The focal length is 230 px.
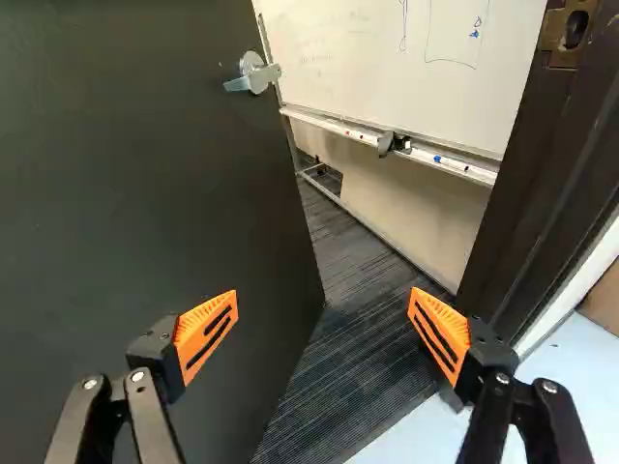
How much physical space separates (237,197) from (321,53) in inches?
40.98

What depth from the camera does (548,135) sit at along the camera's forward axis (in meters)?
0.28

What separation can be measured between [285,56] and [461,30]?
1.26 meters

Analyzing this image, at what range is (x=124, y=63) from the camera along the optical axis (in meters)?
0.32

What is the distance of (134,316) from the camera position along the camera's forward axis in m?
0.39

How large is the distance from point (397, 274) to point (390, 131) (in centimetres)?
74.5

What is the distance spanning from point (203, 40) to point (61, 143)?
12.13 inches

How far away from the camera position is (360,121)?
3.521 ft

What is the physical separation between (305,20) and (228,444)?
1.80 meters

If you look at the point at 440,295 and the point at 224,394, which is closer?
the point at 224,394

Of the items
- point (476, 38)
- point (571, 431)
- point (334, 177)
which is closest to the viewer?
point (571, 431)

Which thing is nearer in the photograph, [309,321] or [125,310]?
[125,310]

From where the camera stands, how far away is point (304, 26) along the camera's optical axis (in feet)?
3.86

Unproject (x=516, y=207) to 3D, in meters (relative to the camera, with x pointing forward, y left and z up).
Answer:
(0.342, -0.300, 0.053)

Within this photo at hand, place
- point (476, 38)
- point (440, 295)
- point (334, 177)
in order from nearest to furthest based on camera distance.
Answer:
point (476, 38), point (440, 295), point (334, 177)

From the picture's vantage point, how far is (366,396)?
87.8cm

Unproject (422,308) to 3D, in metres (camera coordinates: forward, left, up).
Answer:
(0.162, -0.074, -0.047)

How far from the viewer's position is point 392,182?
129.9 cm

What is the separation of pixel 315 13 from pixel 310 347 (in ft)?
5.10

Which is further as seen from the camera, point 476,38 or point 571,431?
point 476,38

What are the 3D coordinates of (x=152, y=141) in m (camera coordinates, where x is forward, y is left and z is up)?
(0.369, 0.268, 0.163)

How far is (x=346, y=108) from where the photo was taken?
45.03 inches

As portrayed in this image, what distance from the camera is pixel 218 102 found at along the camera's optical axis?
0.47 meters
